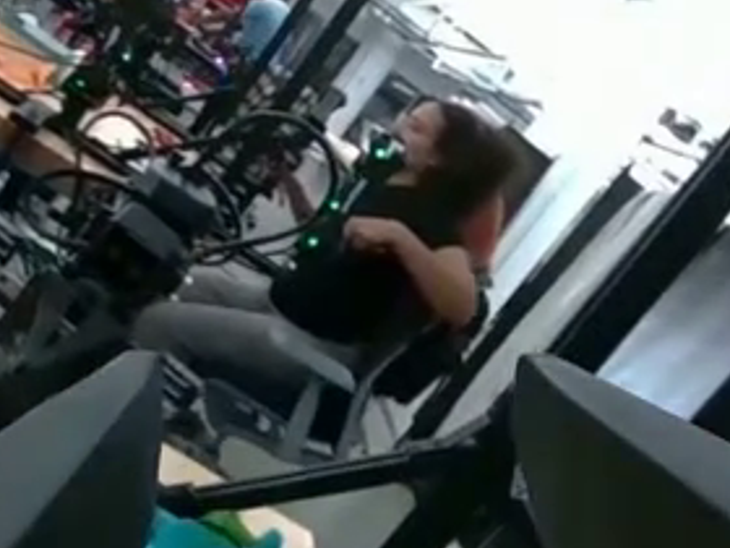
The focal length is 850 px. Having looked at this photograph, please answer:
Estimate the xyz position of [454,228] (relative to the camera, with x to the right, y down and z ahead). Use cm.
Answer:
(22.4, -12.0, 222.1)

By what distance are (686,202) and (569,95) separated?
4959mm

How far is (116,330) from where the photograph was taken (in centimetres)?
53.6

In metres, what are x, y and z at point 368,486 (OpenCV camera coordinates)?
(0.001, 0.187, 0.758)

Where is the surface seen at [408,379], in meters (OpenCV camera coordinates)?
(0.107, 0.281, 2.299)

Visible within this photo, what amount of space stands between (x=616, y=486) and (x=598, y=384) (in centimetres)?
1.5

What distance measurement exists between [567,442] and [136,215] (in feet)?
1.637

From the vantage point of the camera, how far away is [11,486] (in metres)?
0.066

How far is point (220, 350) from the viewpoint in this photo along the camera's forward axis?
2.159 meters

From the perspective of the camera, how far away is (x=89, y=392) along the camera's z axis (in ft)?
0.287

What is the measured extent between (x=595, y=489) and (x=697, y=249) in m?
0.681

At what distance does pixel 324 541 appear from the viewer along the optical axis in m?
0.929

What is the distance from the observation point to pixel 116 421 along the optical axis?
0.266 ft

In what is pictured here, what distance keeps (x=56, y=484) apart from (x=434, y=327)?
214.7cm

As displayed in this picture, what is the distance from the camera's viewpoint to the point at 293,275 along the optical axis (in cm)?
227.6

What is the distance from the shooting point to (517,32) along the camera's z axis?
17.779 ft

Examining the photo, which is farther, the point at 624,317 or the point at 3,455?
the point at 624,317

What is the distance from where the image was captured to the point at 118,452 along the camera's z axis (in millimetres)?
82

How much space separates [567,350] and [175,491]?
35.9 cm
